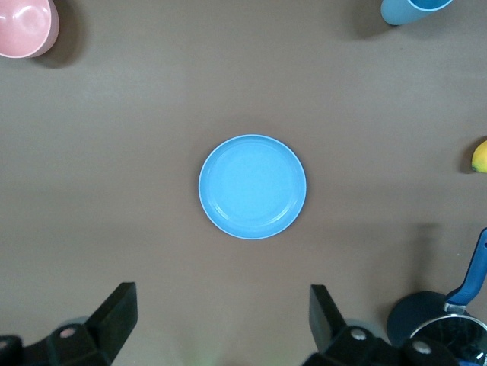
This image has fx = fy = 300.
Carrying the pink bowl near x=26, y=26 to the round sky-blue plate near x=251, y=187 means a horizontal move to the right in the frame.
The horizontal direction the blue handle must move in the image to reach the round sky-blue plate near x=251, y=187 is left.
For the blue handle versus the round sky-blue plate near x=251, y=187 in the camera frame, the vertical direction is down.
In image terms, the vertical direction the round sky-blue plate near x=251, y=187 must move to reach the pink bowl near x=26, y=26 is up.
